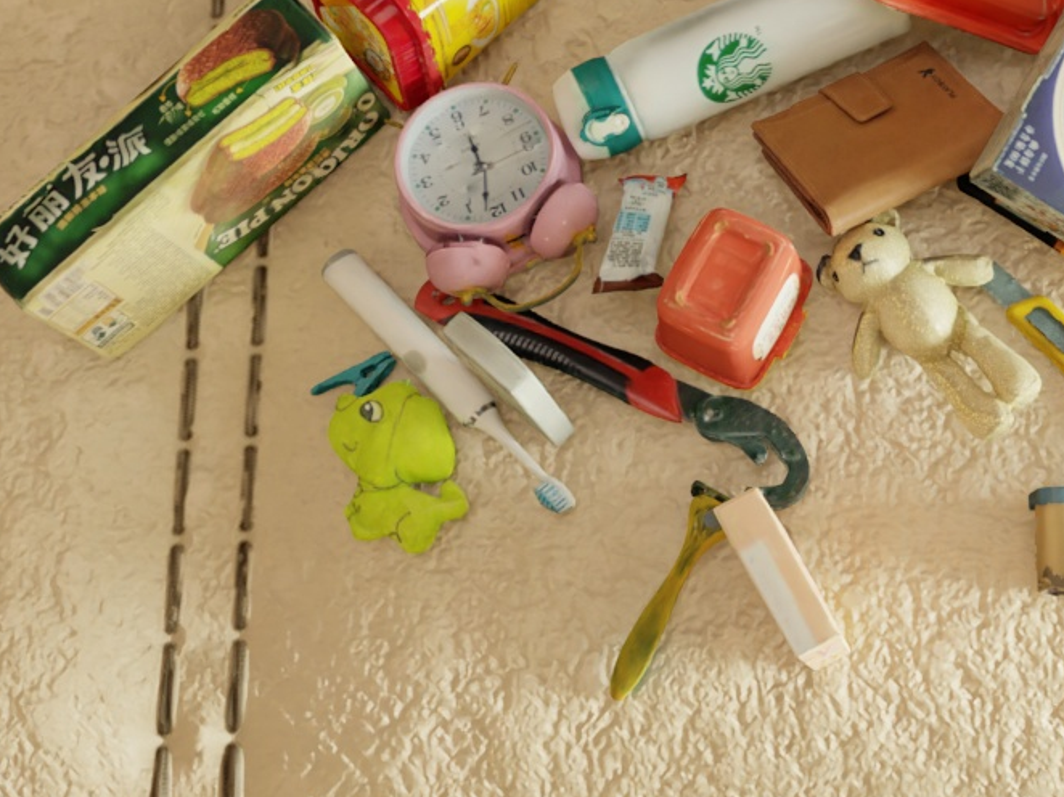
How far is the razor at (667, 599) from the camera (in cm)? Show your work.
Edges: (715, 488), (621, 700)
True span across the line of sight ≈ 13.4 cm
Apparent span = √((715 − 621)² + (700 − 488)²) = 232 px
Focal length ≈ 1470 px
Depth = focal length × true span / apparent span = 1470 × 13.4 / 232 = 84.9 cm
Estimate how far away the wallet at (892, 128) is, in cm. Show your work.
Edges: (784, 182), (978, 90)
True span across the line of sight ≈ 13.1 cm
Apparent span = √((978 − 784)² + (182 − 90)²) = 215 px
Depth = focal length × true span / apparent span = 1470 × 13.1 / 215 = 89.6 cm
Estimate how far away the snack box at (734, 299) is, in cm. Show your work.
Edges: (770, 226), (697, 372)
True span across the line of sight ≈ 9.7 cm
Apparent span = √((770 − 697)² + (372 − 226)²) = 163 px
Depth = focal length × true span / apparent span = 1470 × 9.7 / 163 = 87.5 cm
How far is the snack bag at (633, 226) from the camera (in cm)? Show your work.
Edges: (652, 175), (626, 291)
True span across the line of sight ≈ 7.3 cm
Apparent span = √((652 − 626)² + (291 − 175)²) = 119 px
Depth = focal length × true span / apparent span = 1470 × 7.3 / 119 = 90.2 cm
